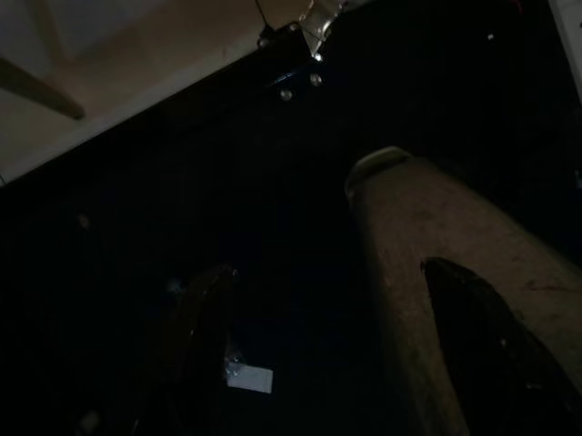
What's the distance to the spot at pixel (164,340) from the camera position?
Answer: 0.075 meters
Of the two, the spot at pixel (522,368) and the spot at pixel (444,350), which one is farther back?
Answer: the spot at pixel (444,350)
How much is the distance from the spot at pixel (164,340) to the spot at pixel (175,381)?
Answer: 0.010 meters
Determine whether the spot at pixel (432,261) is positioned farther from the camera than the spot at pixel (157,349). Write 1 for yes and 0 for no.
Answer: 1
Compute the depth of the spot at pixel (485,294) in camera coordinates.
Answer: 0.083 meters
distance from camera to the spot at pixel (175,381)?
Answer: 0.068 meters
